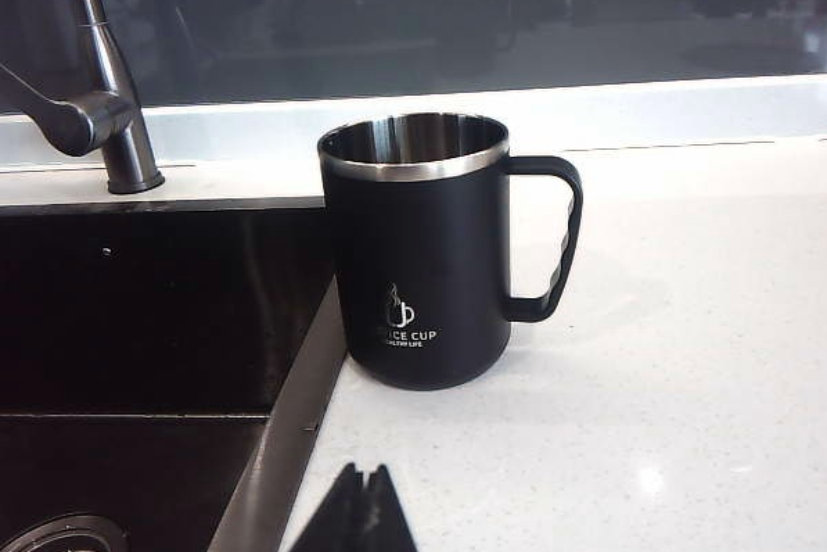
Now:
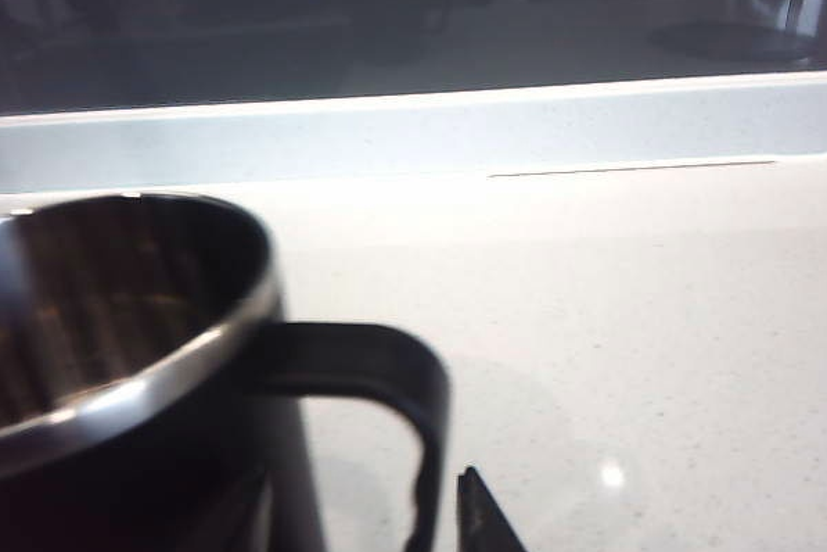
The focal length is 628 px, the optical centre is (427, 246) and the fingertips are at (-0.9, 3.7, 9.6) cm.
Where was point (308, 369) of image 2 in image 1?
[524, 160]
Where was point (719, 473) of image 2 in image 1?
[715, 288]
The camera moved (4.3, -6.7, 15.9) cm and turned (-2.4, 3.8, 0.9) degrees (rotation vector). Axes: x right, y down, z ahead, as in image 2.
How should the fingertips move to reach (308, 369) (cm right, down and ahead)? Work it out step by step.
In image 1: (524, 160)
Lens distortion: small
Corrected for the turn = (524, 160) rotated by (2.4, -3.8, -0.9) degrees = (481, 133)
Parallax in y = 133 − 369 = -236 px
Pixels from centre = 133 − 246 = -113 px
Depth = (focal length × move down − pixels from centre × move ahead) / parallax = (628 × (-6.7) − (-113) × 15.9) / (-236) = (-4207.6 − (-1796.7)) / (-236) = -2410.9 / (-236) = 10.2 cm
Right of the camera = (x − centre x) × depth / focal length = (308 − 427) × 10.2 / 628 = -1.9 cm
Down from the camera = (y − centre y) × depth / focal length = (369 − 246) × 10.2 / 628 = 2.0 cm
From the fingertips = (right, down, depth) − fingertips = (-1.9, 2.0, 10.2) − (-0.9, 3.7, 9.6) = (-1.0, -1.7, 0.6) cm
Would the fingertips close on that exact spot? maybe
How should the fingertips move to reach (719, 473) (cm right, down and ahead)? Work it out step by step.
In image 1: (715, 288)
Lens distortion: small
Corrected for the turn = (715, 288) rotated by (2.4, -3.8, -0.9) degrees = (666, 257)
Parallax in y = 257 − 473 = -216 px
Pixels from centre = 257 − 246 = 11 px
Depth = (focal length × move down − pixels from centre × move ahead) / parallax = (628 × (-6.7) − 11 × 15.9) / (-216) = (-4207.6 − 174.9) / (-216) = -4382.5 / (-216) = 20.3 cm
Right of the camera = (x − centre x) × depth / focal length = (719 − 427) × 20.3 / 628 = 9.4 cm
Down from the camera = (y − centre y) × depth / focal length = (473 − 246) × 20.3 / 628 = 7.3 cm
From the fingertips = (right, down, depth) − fingertips = (9.4, 7.3, 20.3) − (-0.9, 3.7, 9.6) = (10.3, 3.6, 10.7) cm
Would the fingertips close on that exact spot? no
